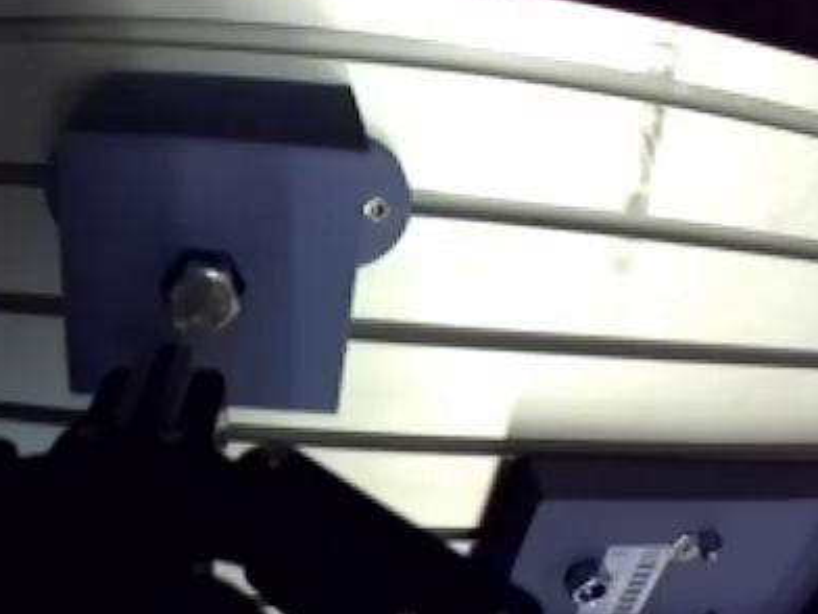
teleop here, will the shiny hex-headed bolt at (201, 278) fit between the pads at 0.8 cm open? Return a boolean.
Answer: false
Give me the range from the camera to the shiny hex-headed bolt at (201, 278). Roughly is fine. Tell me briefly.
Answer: About 19 cm.
